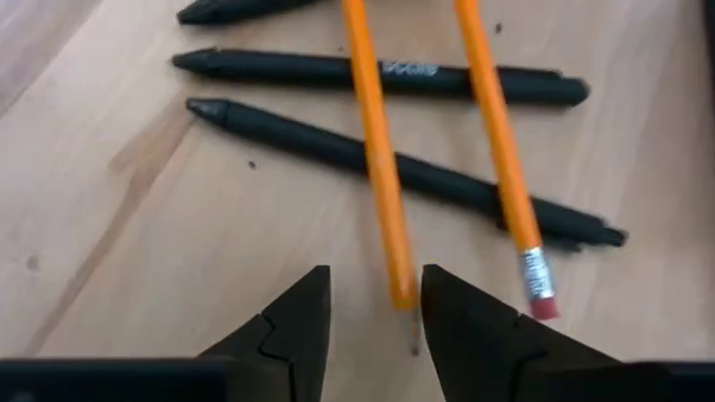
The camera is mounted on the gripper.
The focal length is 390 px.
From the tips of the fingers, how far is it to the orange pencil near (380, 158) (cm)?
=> 3.5 cm
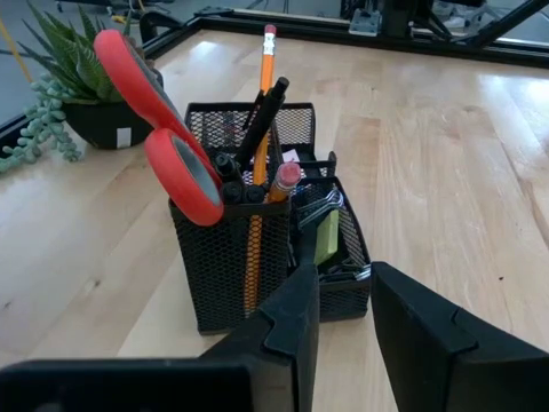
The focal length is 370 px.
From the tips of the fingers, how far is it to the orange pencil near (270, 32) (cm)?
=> 18.9 cm
